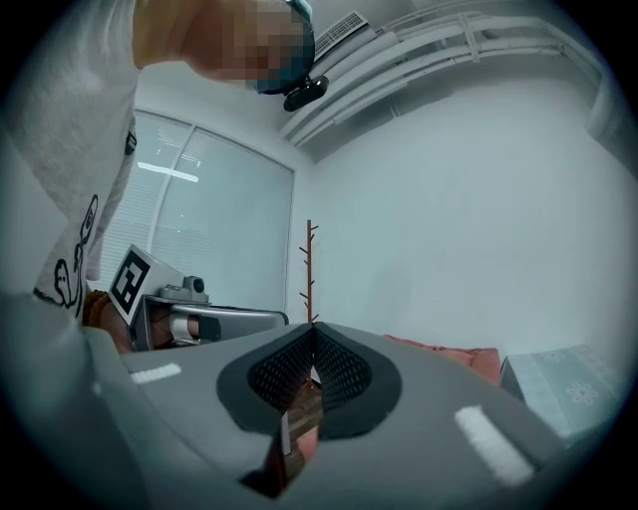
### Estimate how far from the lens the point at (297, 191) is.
About 1.56 metres.

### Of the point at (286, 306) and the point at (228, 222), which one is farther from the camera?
The point at (286, 306).

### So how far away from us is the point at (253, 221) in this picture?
About 1.22 metres.

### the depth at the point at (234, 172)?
About 1.11 metres.

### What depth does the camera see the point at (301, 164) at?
About 1.63 metres.

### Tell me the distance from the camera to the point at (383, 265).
About 1.04 metres.

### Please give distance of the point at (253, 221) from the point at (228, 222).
About 0.21 metres.

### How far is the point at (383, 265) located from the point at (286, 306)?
About 0.92 metres.

